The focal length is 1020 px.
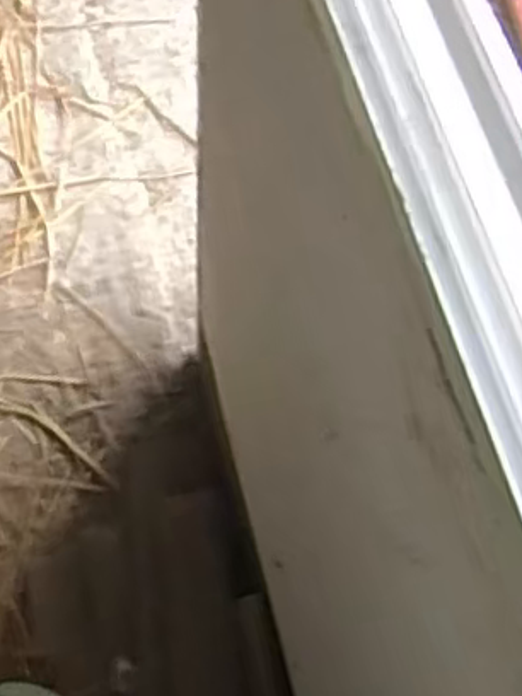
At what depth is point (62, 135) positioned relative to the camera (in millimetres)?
1582

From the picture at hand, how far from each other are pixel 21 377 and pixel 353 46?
1.073 meters

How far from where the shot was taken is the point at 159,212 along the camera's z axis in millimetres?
1554

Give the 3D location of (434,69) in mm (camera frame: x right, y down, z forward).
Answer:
(77, -125, 451)

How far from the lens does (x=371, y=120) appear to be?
441 millimetres

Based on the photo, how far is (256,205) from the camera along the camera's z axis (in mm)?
672

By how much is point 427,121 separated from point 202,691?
0.929 metres

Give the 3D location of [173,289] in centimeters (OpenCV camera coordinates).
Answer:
(-13.1, -8.9, 149.9)

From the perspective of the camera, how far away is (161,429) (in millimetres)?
1427

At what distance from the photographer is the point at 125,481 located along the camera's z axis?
53.73 inches

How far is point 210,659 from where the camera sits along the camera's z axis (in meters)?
1.225

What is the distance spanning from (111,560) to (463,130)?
98.6cm

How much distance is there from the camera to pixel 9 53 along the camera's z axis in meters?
1.616

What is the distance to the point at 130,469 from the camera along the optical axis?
1.373 meters

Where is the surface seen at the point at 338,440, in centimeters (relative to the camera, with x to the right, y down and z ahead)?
(4.5, 5.4, 62.0)
